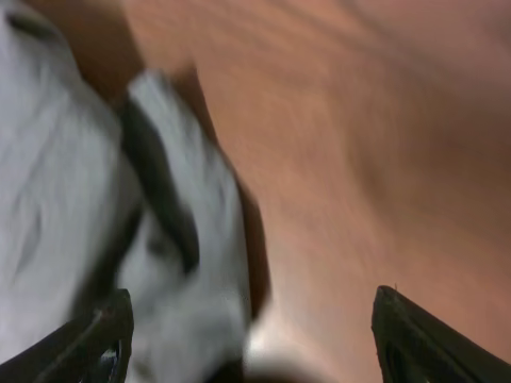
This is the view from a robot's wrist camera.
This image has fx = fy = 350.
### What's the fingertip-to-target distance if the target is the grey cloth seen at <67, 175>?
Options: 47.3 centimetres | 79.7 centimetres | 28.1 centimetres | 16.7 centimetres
16.7 centimetres

